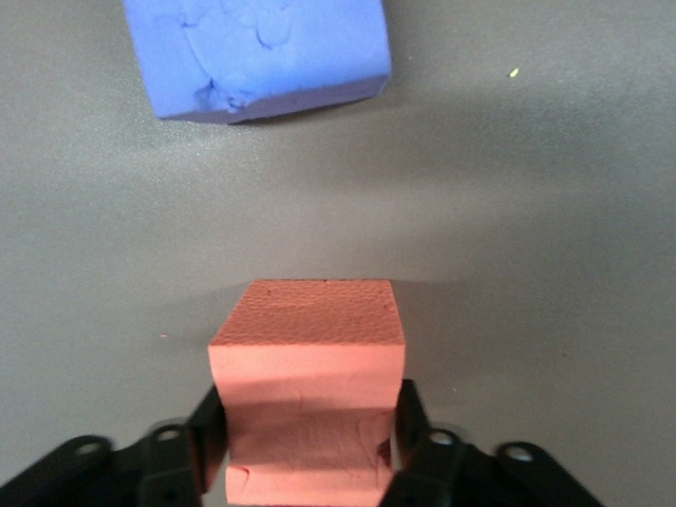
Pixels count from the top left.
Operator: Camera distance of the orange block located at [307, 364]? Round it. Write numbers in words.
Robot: Twelve centimetres
